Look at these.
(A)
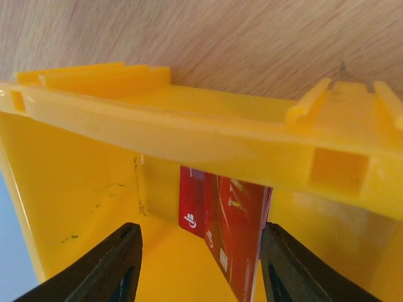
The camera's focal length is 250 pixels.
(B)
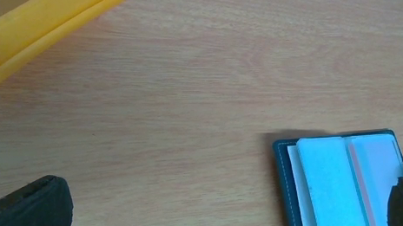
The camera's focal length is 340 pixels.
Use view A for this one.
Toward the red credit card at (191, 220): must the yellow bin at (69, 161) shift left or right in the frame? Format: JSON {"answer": "right"}
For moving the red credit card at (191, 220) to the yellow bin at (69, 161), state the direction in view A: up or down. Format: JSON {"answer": "up"}
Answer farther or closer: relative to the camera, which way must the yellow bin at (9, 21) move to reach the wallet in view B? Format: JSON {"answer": "farther"}
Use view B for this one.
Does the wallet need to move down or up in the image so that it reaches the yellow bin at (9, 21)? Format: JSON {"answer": "up"}
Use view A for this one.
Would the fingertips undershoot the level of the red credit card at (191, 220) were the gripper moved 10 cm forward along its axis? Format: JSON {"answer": false}
